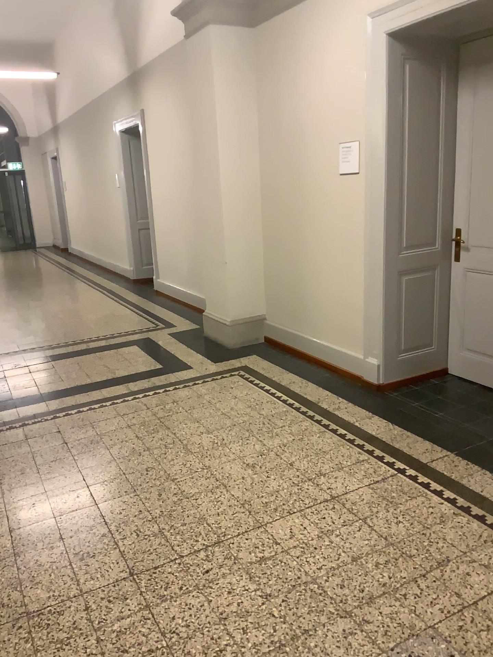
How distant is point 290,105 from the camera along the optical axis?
172 inches

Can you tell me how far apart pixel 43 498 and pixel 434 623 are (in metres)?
1.90

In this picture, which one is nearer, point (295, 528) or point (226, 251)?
point (295, 528)

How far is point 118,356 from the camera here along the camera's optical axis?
4945 mm

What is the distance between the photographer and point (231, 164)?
4.82 m

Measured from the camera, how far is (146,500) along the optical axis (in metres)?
2.69

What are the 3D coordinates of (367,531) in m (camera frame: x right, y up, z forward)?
(0.53, -0.91, 2.37)

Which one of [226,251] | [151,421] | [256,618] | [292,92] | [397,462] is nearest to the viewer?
[256,618]

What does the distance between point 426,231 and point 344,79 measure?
3.89 ft

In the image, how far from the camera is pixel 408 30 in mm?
3291

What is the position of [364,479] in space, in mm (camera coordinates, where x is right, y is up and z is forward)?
(606, -807, 2770)

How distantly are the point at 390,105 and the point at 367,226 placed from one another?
2.53 feet

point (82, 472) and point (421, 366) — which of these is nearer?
point (82, 472)

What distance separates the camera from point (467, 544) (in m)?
2.25

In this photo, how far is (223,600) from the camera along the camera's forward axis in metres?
2.02

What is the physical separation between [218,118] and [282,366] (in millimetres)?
2200

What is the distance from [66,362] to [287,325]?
6.59 feet

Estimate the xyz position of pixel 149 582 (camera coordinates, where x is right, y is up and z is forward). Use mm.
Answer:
(-377, -1022, 2129)

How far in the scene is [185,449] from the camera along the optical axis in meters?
3.21

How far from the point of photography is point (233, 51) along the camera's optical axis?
4680 mm

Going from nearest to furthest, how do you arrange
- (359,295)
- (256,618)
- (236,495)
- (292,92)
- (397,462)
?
(256,618)
(236,495)
(397,462)
(359,295)
(292,92)

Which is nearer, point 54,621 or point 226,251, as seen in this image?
point 54,621

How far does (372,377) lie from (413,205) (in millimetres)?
1248
